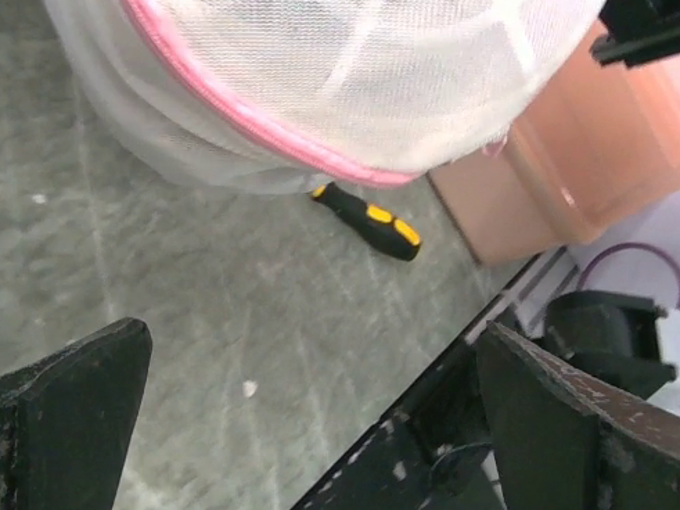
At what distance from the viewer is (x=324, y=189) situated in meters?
0.455

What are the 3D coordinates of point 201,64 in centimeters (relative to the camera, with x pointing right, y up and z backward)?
(-3.6, 4.9, -15.5)

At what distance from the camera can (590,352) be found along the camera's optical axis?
39.6 centimetres

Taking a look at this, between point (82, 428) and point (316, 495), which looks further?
point (316, 495)

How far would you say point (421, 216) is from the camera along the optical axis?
54.9cm

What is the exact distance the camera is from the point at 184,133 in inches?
7.10

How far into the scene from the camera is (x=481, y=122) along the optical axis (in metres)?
0.188

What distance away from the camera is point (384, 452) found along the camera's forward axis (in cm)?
41.4

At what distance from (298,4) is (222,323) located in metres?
0.246

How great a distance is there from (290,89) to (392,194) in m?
0.376

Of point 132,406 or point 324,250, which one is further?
point 324,250

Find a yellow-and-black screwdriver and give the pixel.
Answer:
(369,221)

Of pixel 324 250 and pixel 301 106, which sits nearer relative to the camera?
pixel 301 106

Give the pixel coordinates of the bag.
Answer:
[345,24]

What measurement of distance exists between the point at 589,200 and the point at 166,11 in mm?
423

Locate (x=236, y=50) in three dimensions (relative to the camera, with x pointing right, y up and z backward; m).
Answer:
(-0.027, 0.053, -0.156)

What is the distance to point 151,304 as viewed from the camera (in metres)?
0.339

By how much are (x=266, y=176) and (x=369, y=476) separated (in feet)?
0.864

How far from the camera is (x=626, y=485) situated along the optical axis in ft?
0.240
